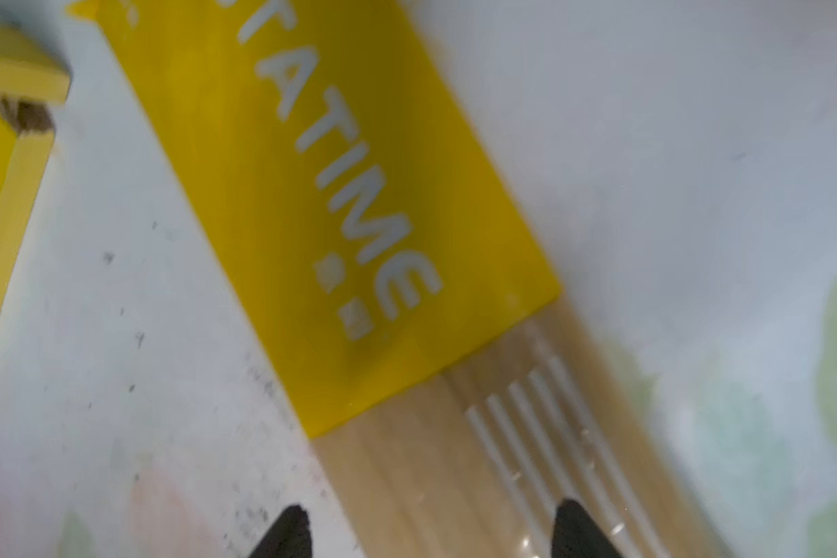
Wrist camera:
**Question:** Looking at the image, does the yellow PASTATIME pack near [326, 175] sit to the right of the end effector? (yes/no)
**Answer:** no

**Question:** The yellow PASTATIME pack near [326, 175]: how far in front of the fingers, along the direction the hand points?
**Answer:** 7.6 centimeters

